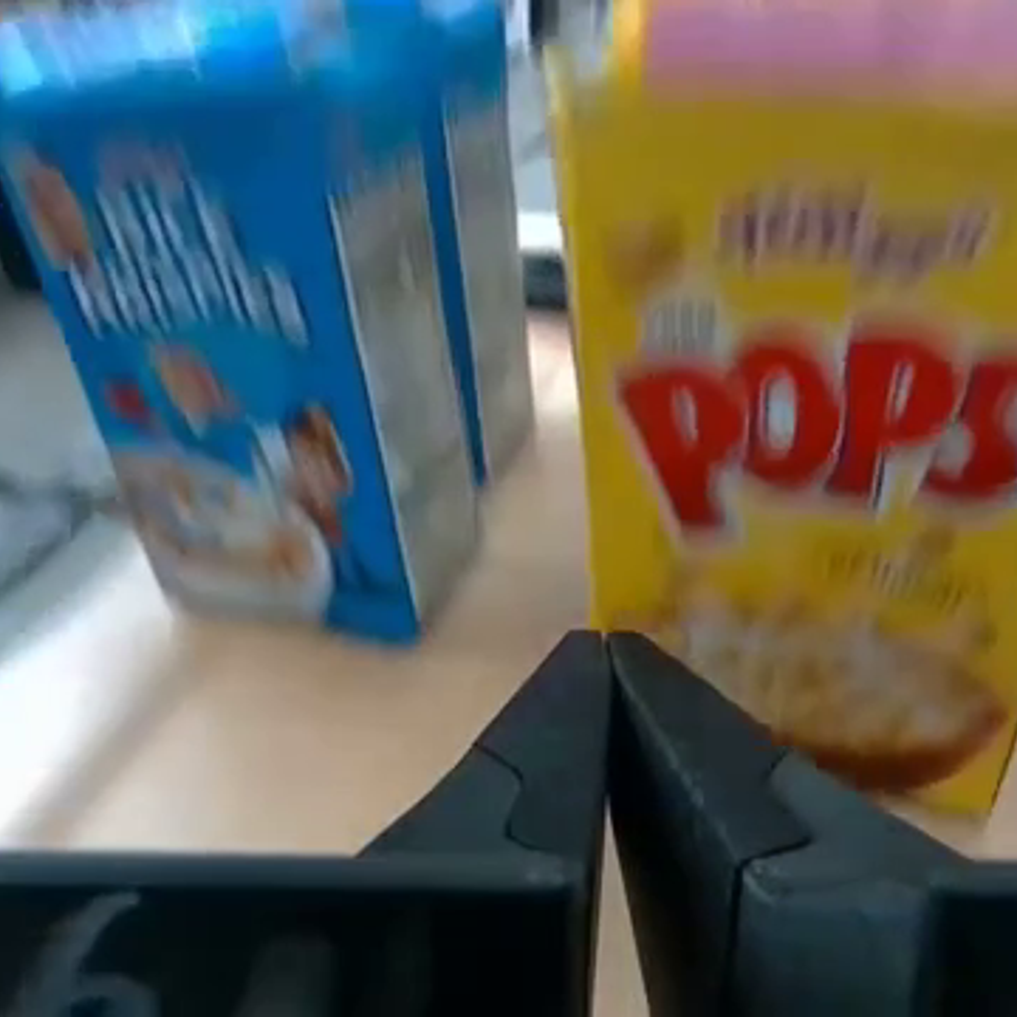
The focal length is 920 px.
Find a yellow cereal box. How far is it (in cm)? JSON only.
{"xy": [871, 266], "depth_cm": 11.8}
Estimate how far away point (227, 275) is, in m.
0.172
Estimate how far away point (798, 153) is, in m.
0.113
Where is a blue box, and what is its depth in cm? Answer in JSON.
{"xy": [204, 139], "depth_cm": 15.6}
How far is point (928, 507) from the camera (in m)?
0.133
